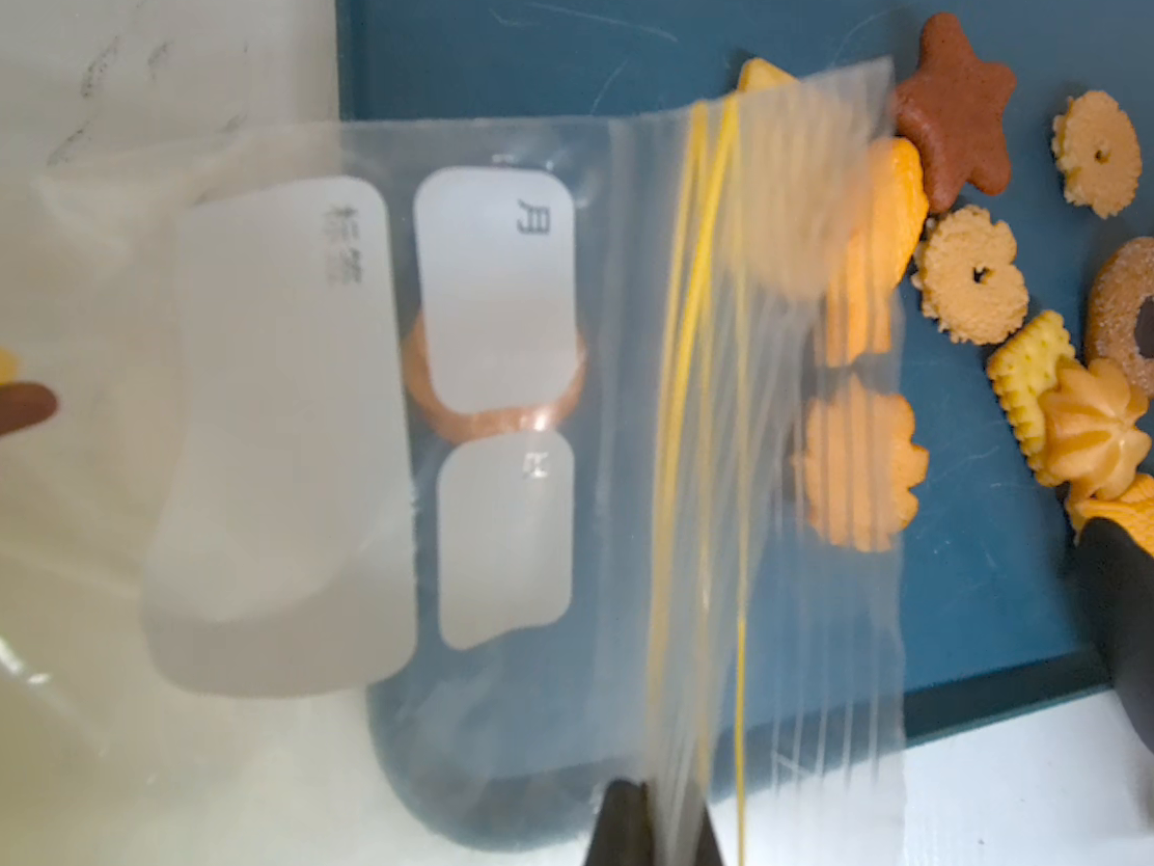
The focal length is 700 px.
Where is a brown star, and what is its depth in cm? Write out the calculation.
Location: (952, 98)
Endpoints: (948, 208), (959, 22)
Size in pixels = sqrt((959 - 948)**2 + (208 - 22)**2) = 186 px
Actual size ~ 5.2 cm
Distance from the camera = focal length * actual size / size in pixels = 700 * 5.2 / 186 = 19.6 cm
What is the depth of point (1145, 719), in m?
0.225
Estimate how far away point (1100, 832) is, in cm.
23.9
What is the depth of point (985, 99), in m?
0.208
